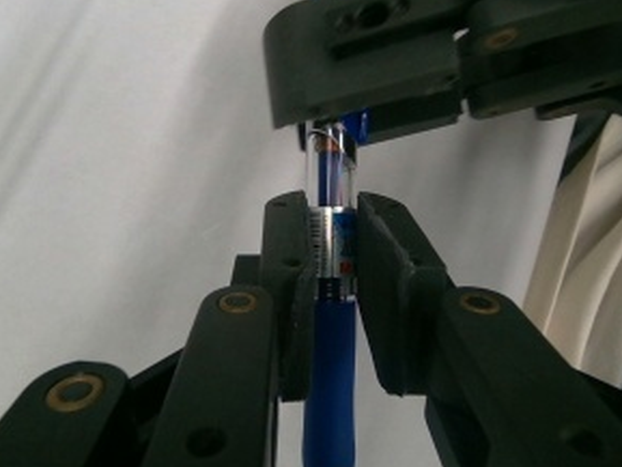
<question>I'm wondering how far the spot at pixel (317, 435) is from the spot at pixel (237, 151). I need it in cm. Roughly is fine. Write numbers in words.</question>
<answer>Ten centimetres</answer>
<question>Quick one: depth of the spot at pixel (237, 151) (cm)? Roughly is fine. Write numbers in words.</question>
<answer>Sixteen centimetres</answer>
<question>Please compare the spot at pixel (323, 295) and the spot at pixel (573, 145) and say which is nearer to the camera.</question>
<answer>The spot at pixel (323, 295)</answer>
